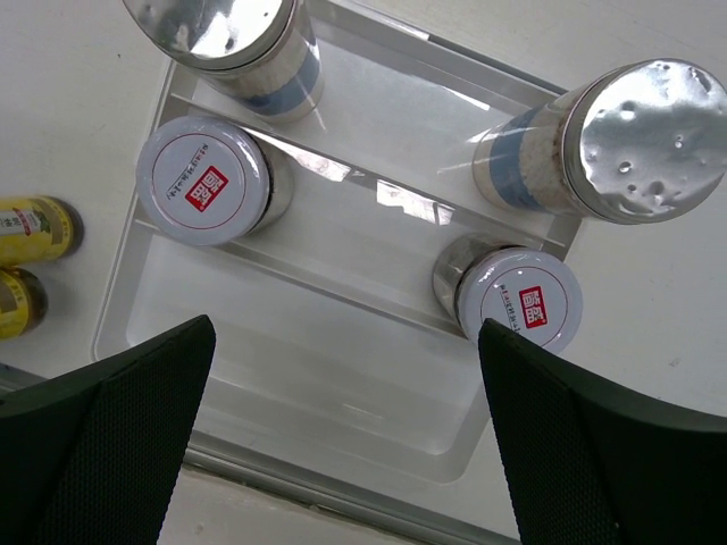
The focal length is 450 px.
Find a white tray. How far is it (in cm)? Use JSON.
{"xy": [347, 379], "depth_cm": 33.1}
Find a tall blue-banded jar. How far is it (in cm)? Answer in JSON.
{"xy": [253, 48], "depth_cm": 15.1}
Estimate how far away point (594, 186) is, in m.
0.16
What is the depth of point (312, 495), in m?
0.36
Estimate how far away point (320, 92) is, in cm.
28.6
